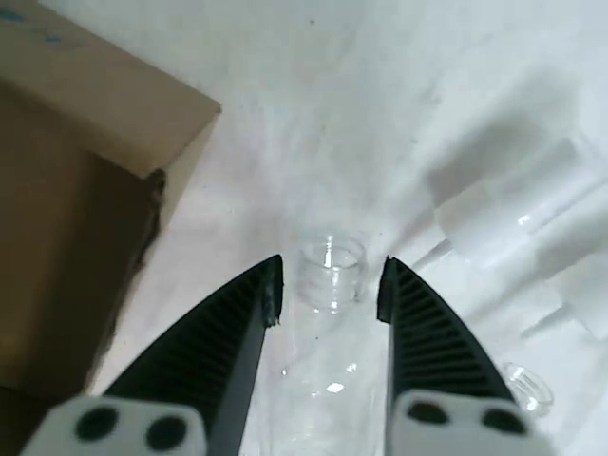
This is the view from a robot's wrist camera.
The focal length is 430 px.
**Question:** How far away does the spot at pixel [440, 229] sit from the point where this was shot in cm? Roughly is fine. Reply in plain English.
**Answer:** The camera depth at the spot at pixel [440, 229] is 15 centimetres.

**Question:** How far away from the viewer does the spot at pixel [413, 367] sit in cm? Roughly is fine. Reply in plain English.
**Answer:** From the lens, the spot at pixel [413, 367] is about 9 centimetres away.

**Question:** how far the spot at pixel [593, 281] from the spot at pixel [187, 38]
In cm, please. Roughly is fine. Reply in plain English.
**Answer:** The direct distance between the spot at pixel [593, 281] and the spot at pixel [187, 38] works out to 15 centimetres.

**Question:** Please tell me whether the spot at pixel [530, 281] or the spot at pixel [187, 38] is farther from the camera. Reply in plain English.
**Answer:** Of the two, the spot at pixel [530, 281] and the spot at pixel [187, 38], the farther is the spot at pixel [530, 281].

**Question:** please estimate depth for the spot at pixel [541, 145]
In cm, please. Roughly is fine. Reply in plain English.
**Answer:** Looking through the camera, the spot at pixel [541, 145] is about 13 centimetres away.

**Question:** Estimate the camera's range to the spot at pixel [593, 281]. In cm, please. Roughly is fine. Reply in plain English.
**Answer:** The range from the camera to the spot at pixel [593, 281] is 14 centimetres.

